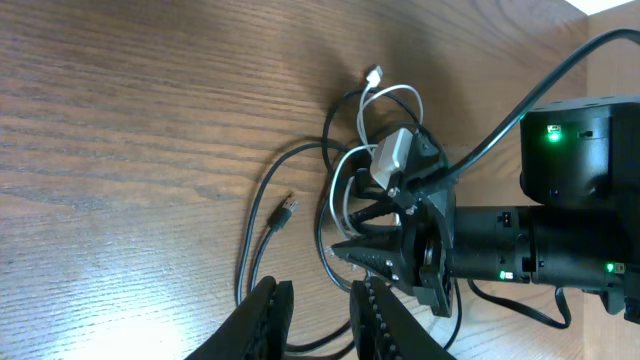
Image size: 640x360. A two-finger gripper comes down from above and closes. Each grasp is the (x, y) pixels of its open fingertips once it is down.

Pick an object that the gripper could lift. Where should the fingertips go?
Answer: [[261, 215], [285, 234]]

